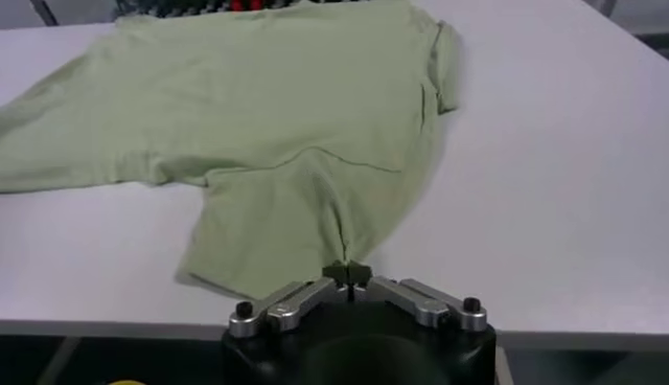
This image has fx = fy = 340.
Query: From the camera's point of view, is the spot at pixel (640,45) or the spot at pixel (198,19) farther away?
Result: The spot at pixel (198,19).
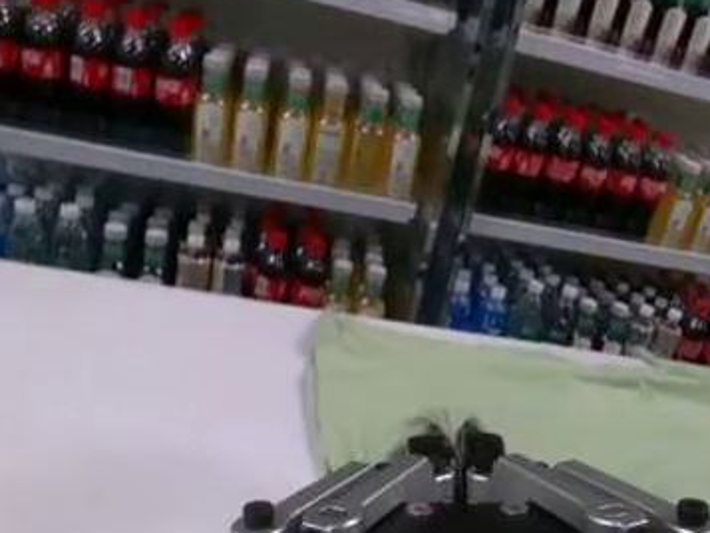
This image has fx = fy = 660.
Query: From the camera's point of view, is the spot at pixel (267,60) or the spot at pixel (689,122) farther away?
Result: The spot at pixel (689,122).
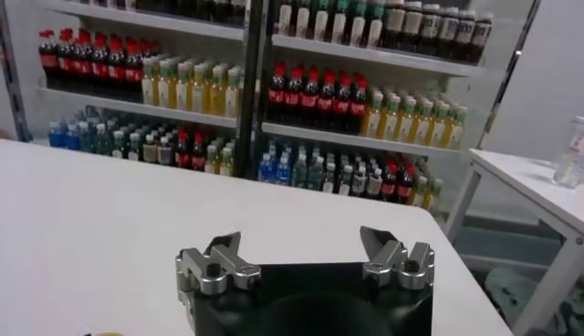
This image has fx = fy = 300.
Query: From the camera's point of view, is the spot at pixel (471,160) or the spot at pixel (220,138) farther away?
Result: The spot at pixel (220,138).
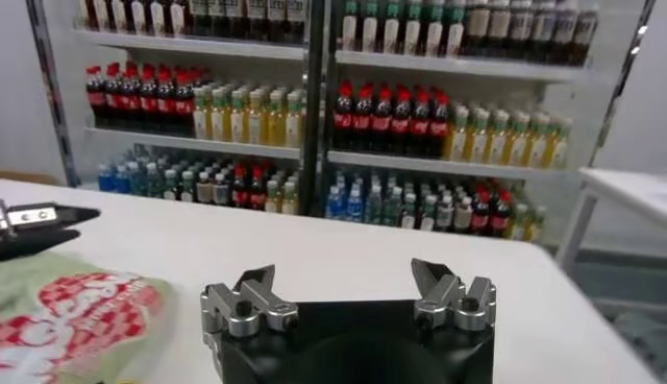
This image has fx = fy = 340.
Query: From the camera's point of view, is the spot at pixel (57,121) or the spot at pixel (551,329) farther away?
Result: The spot at pixel (57,121).
